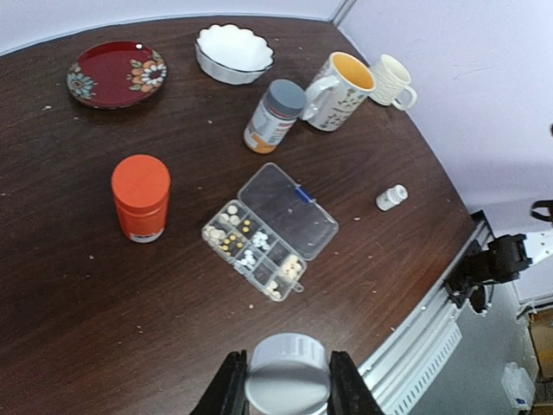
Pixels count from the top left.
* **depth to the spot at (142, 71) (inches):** 15.0
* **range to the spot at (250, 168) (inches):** 16.1
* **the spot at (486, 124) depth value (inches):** 22.5
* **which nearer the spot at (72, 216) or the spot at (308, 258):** spot at (72, 216)
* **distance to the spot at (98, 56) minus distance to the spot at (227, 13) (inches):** -7.9
